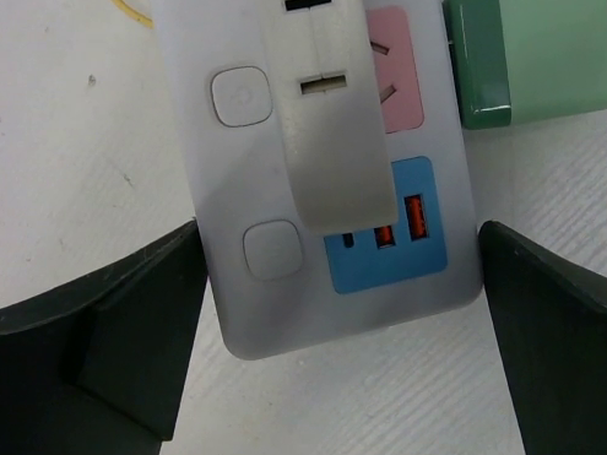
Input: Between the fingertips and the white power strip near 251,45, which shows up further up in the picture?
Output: In the picture, the white power strip near 251,45 appears further up.
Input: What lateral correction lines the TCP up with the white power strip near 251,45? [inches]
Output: The side offset from the fingertips to the white power strip near 251,45 works out to 0.9 inches to the left.
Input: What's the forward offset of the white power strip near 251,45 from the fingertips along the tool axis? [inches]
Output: The axial distance from the jaws to the white power strip near 251,45 is 0.9 inches.
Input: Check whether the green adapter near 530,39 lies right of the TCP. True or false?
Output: True
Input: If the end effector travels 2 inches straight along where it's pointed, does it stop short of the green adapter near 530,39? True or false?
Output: False
